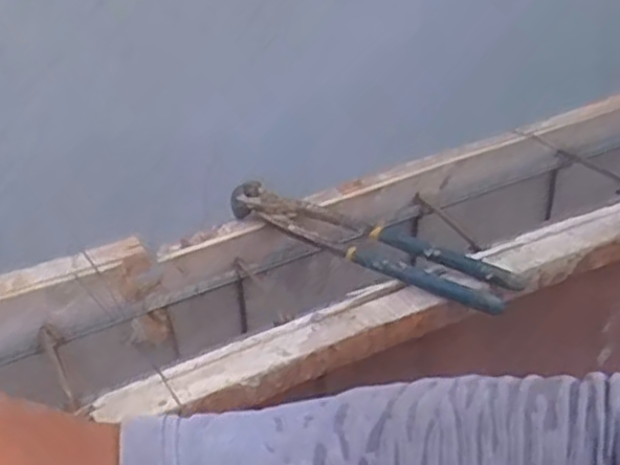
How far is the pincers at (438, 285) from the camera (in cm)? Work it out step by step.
Edge pixels: (236, 187), (518, 289)
Actual size ≈ 21.2 cm
Apparent size = √((518 − 236)² + (289 − 187)²) = 300 px
Focal length ≈ 750 px
Distance from the camera = focal length × actual size ÷ apparent size = 750 × 21.2 ÷ 300 = 53.0 cm
